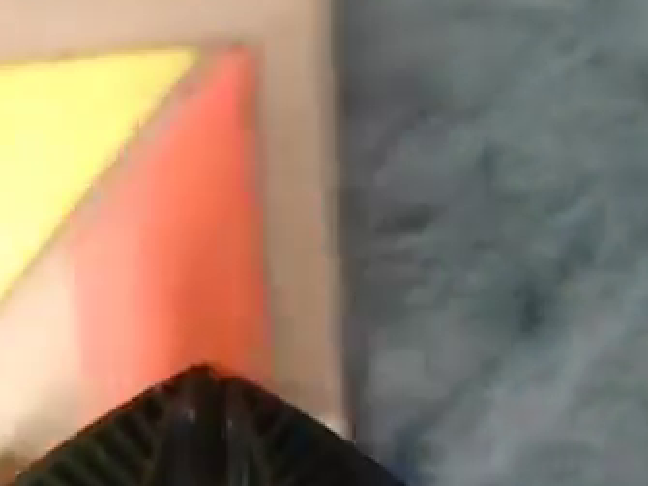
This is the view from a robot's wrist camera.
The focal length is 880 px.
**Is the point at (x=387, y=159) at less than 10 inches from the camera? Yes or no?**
Yes.

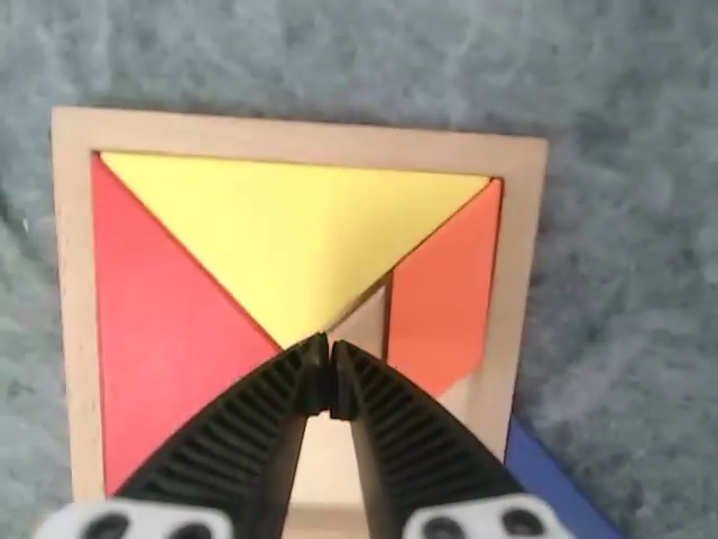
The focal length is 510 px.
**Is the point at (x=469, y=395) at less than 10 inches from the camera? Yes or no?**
Yes.

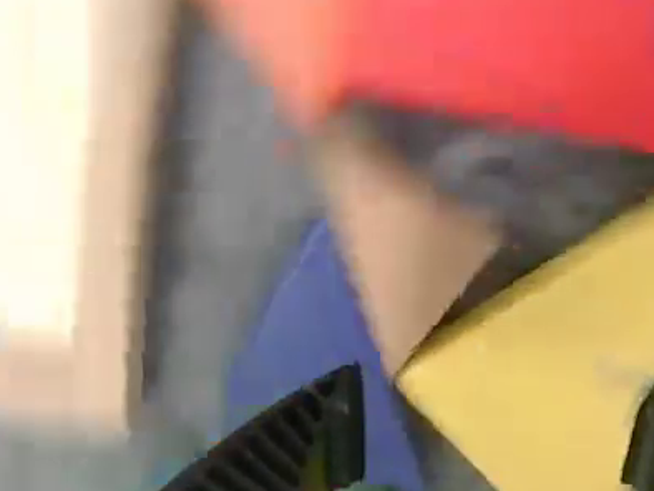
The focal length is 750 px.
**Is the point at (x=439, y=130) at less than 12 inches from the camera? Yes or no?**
Yes.

